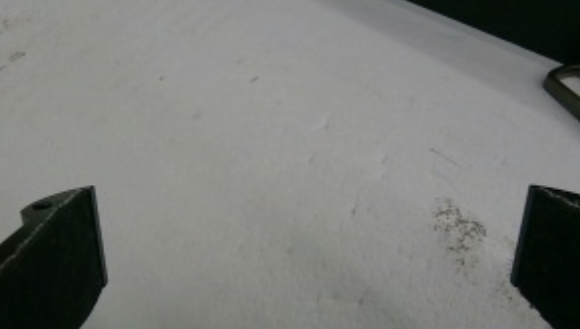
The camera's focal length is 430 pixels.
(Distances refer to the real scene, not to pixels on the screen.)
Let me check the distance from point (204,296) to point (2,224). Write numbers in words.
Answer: nine centimetres
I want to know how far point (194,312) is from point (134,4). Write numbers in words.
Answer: eighteen centimetres
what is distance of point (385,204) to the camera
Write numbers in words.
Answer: sixteen centimetres
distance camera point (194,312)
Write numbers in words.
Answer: fourteen centimetres
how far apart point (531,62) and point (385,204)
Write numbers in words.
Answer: ten centimetres
